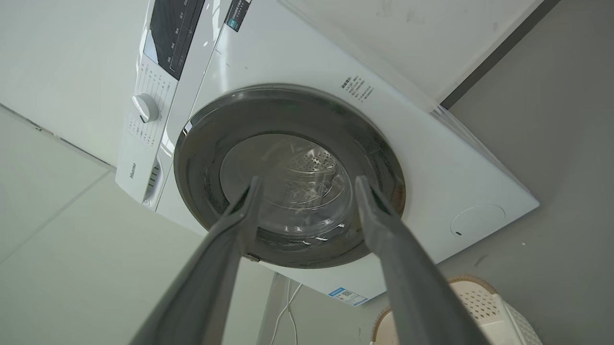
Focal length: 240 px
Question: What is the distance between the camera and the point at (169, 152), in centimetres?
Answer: 52.1

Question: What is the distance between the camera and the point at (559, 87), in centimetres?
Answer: 58.7

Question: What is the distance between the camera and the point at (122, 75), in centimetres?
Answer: 100.6

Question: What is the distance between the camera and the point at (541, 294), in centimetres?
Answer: 42.6

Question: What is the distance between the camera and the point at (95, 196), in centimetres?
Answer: 117.9

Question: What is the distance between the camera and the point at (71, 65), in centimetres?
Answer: 99.9

